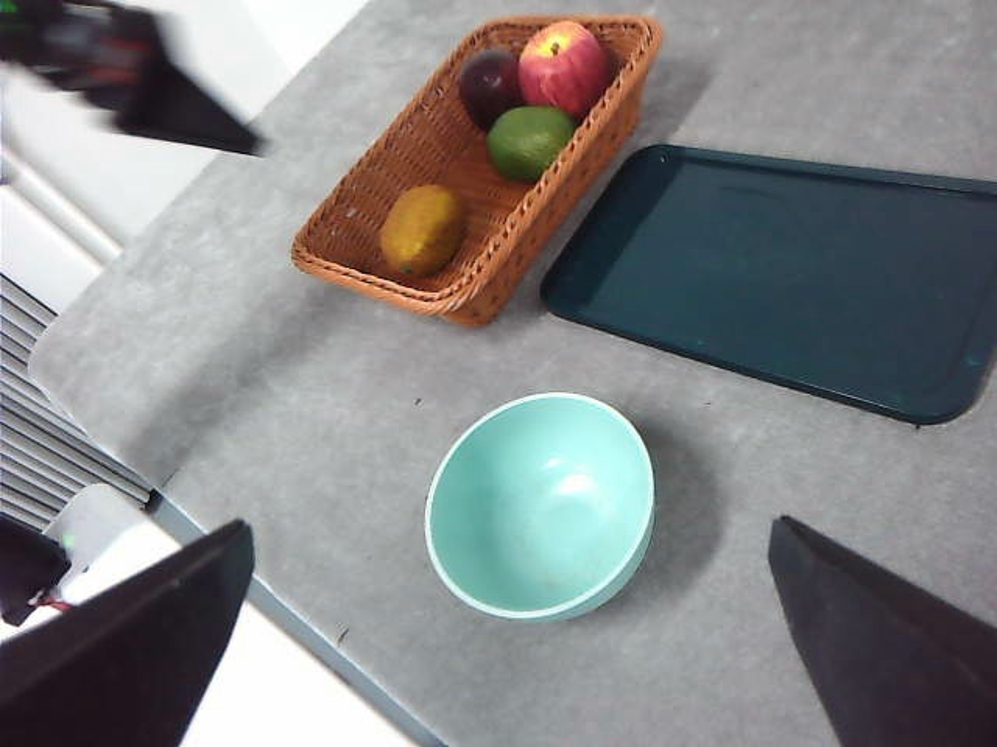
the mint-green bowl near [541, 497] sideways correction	Right 1.7 cm.
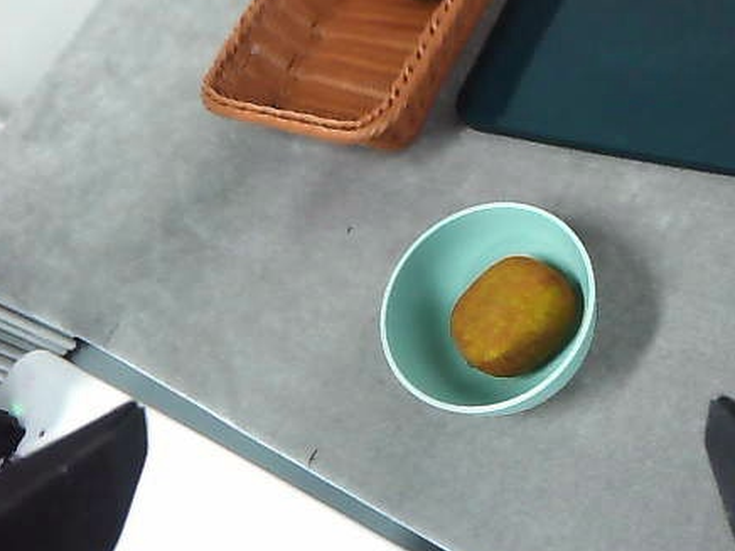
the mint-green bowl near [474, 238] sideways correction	Right 2.8 cm.
